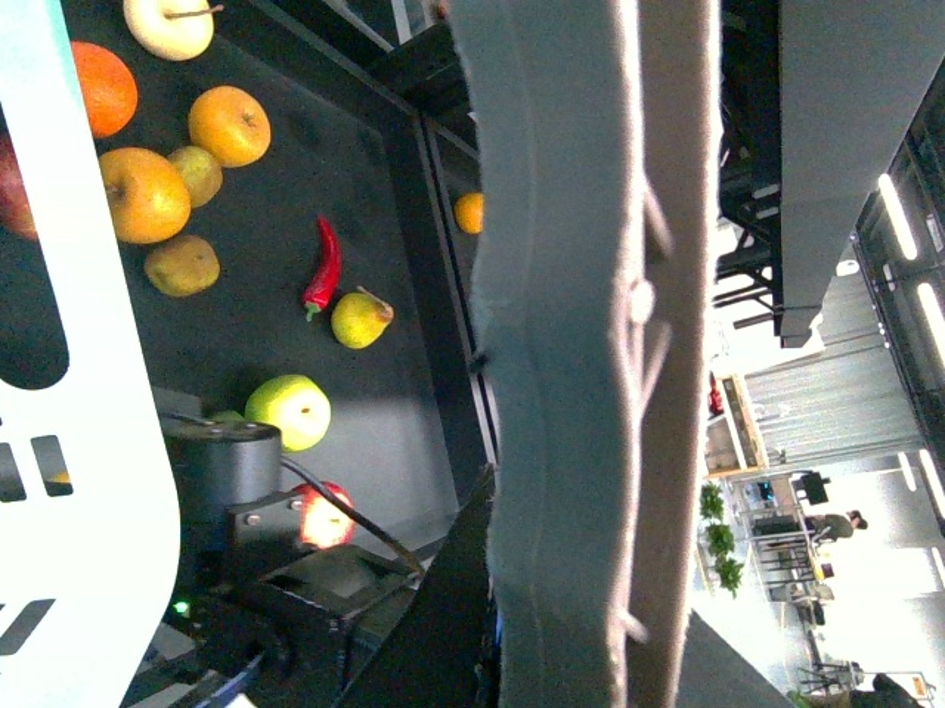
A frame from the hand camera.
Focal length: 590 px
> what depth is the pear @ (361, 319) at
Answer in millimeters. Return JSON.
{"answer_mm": 729}
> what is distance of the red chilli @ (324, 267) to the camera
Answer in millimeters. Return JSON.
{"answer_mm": 741}
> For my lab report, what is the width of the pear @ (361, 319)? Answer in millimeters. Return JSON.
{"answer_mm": 68}
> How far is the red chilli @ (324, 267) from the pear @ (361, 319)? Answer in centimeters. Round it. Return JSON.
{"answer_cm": 8}
